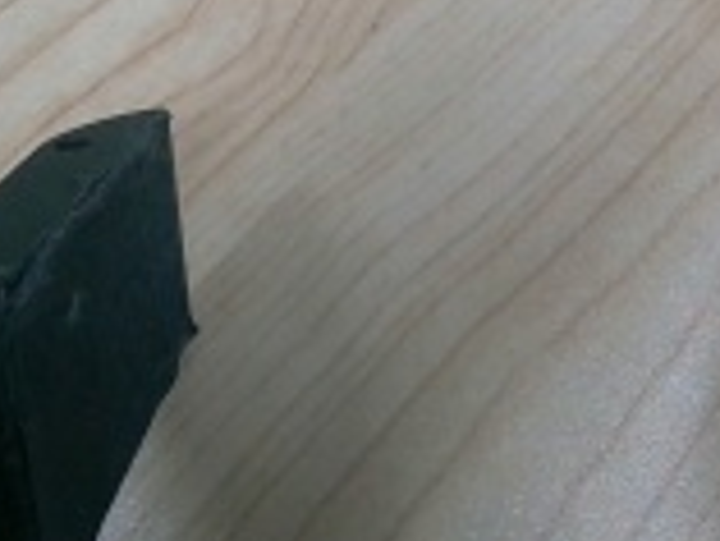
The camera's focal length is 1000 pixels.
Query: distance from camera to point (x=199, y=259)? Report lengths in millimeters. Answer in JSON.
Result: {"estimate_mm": 111}
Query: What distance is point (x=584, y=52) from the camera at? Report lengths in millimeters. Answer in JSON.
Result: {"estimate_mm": 116}
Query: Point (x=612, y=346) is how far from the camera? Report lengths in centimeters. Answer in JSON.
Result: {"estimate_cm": 10.3}
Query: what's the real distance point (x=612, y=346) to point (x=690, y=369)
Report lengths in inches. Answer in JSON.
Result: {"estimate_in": 0.3}
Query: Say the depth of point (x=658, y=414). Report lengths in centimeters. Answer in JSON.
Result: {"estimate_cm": 10.0}
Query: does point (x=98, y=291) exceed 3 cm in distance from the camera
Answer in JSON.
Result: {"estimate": true}
